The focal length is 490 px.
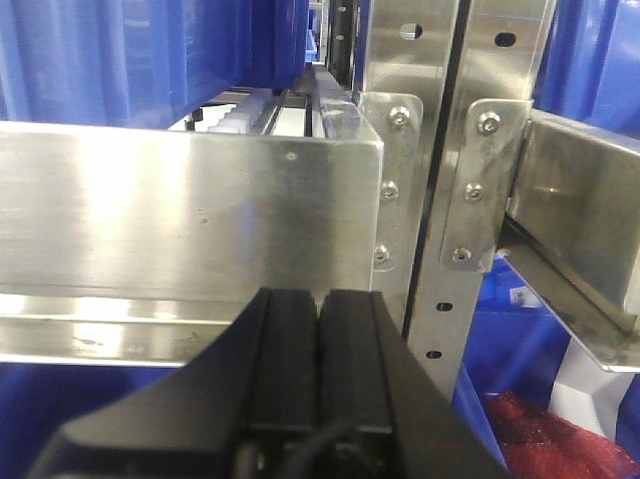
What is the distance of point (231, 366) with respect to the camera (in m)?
0.080

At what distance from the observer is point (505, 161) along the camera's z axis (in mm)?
321

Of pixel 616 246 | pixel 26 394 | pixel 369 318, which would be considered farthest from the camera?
pixel 26 394

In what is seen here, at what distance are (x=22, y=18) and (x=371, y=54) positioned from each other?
0.589ft

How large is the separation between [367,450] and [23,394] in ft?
2.776

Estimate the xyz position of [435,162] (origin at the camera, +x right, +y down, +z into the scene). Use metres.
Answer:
(0.077, -0.051, 0.331)

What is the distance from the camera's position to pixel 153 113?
0.905ft

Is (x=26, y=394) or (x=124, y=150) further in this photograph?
(x=26, y=394)

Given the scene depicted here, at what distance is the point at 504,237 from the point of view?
0.356 metres

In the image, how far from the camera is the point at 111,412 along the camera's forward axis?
0.208ft

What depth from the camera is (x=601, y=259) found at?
269mm

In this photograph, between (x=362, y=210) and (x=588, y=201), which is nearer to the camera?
(x=362, y=210)

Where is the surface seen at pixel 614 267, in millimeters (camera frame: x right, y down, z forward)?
(148, 14, 255)

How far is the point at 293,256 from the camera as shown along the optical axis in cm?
20.2

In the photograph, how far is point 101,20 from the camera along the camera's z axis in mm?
209

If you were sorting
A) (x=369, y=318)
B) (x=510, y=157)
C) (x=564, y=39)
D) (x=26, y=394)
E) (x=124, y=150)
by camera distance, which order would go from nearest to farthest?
(x=369, y=318)
(x=124, y=150)
(x=510, y=157)
(x=564, y=39)
(x=26, y=394)

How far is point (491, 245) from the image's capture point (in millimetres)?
353

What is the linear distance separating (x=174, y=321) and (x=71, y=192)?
6.6 centimetres

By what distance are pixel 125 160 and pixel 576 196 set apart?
0.253 m

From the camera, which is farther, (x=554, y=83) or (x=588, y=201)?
(x=554, y=83)

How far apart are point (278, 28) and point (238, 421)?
64.7 centimetres

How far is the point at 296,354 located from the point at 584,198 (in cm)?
26.0

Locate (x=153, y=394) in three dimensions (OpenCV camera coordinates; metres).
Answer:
(-0.023, 0.022, 0.070)
